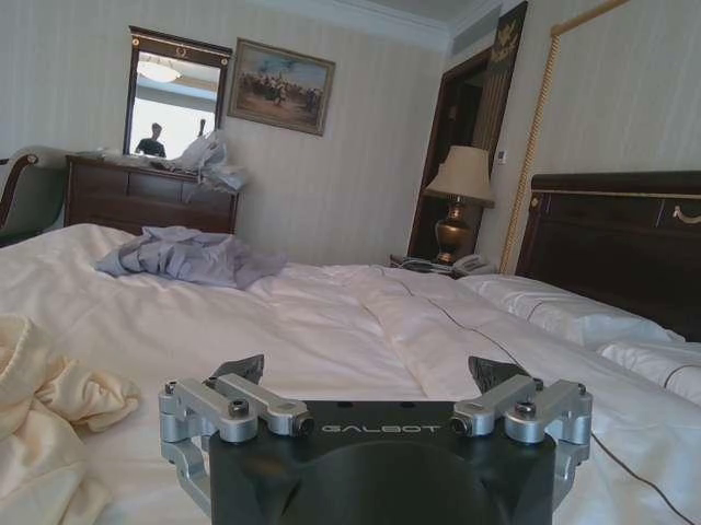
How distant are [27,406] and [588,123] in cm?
227.1

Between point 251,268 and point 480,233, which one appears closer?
point 251,268

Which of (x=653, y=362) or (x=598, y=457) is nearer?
(x=598, y=457)

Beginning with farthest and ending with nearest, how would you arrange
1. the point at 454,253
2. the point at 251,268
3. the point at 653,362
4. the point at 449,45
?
the point at 449,45 → the point at 454,253 → the point at 251,268 → the point at 653,362

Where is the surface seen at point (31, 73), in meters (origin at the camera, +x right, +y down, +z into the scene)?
(-2.348, -1.427, 3.175)

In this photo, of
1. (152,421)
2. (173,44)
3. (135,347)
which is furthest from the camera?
(173,44)

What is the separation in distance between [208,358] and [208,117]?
3.145 metres

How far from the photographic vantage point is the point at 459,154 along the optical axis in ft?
8.376

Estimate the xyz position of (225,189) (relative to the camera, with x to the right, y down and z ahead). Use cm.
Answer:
(-87.7, -54.6, 310.6)

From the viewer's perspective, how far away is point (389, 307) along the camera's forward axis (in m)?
1.126

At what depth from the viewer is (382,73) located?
3690 mm

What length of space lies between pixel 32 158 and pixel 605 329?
3.159 meters

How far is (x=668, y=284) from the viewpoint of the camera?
1459mm

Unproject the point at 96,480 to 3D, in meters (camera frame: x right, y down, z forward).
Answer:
(-0.217, 0.188, 0.371)

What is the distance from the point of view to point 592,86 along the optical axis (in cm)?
199.2

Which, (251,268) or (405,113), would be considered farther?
(405,113)

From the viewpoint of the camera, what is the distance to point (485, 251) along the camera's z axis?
106.03 inches

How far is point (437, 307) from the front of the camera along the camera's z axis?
115.0cm

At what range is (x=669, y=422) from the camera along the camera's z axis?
0.627 m

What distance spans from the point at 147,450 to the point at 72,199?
309.7 cm

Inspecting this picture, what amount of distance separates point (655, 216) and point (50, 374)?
1.807 meters

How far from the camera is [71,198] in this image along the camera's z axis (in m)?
2.942

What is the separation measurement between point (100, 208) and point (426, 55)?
2915 millimetres
